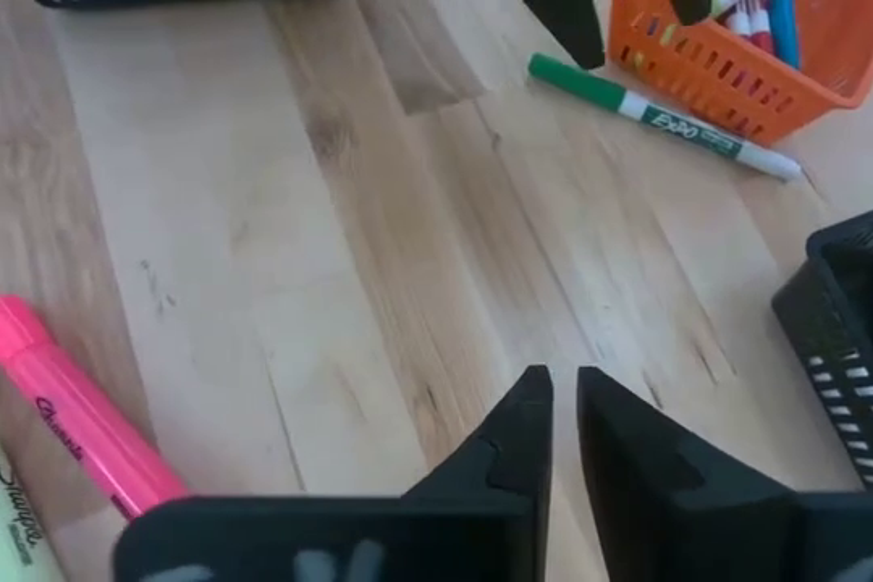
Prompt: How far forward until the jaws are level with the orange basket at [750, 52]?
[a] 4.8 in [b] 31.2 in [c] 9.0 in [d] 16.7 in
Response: [a]

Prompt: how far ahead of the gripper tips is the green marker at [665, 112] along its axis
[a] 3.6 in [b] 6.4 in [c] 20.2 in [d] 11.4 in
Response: [b]

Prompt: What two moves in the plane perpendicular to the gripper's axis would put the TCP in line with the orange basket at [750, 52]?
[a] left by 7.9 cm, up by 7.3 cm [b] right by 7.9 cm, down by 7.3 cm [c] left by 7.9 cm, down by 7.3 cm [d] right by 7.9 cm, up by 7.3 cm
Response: [d]

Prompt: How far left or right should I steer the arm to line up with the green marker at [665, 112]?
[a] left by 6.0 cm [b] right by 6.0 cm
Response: [b]

